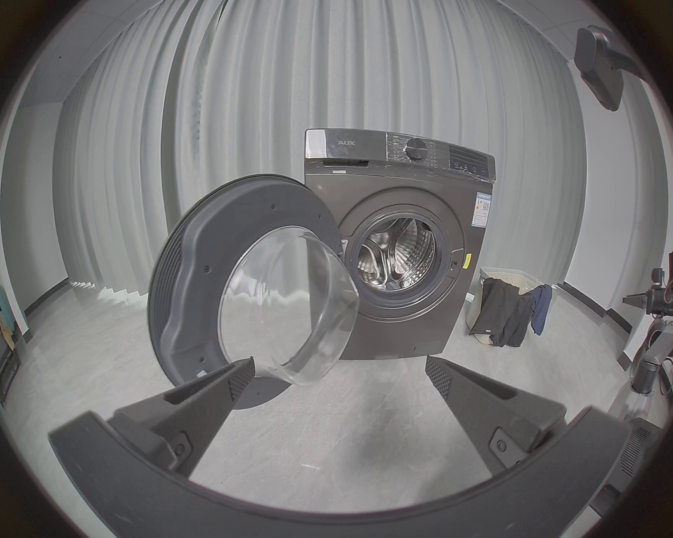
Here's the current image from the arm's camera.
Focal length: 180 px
Tell me which of the spot at pixel [227, 360] and the spot at pixel [457, 184] sits nearer to the lens. Answer: The spot at pixel [227, 360] is the nearer one.
What's the spatial distance between the spot at pixel [466, 197] and the open door at [239, 281]? No need to be exact. Answer: Somewhere around 0.62 metres.
What distance separates the spot at pixel [344, 130] from the camera? No need to be exact. Answer: The spot at pixel [344, 130] sits about 0.41 metres away.
